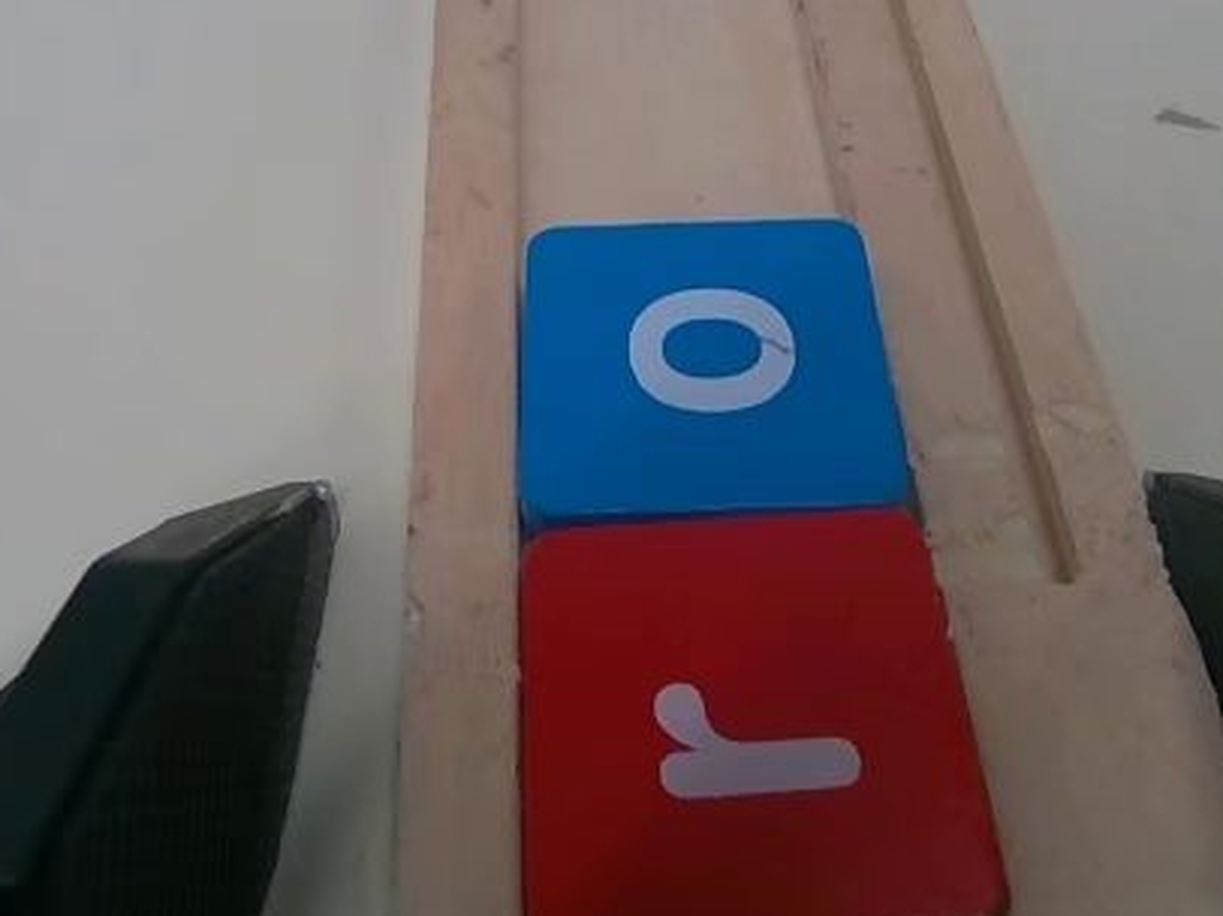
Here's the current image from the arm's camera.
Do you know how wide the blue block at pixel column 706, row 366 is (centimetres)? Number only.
2.9

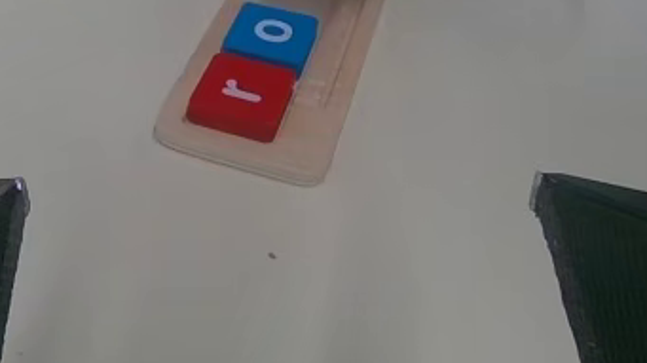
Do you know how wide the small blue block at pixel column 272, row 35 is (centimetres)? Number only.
3.1

